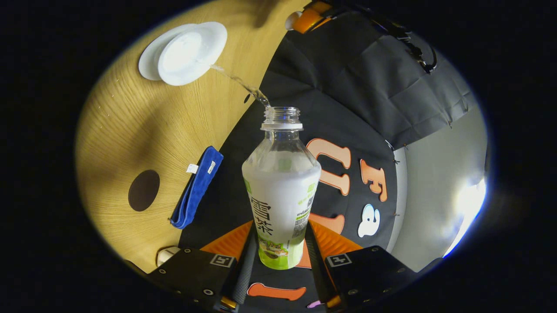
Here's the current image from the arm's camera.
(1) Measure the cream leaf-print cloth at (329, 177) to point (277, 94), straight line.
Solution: There isn't a cream leaf-print cloth in this view.
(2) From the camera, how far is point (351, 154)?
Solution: 30.3 inches
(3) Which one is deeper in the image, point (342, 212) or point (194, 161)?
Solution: Point (342, 212)
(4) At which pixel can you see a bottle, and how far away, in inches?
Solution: (281, 191), 2.9 inches
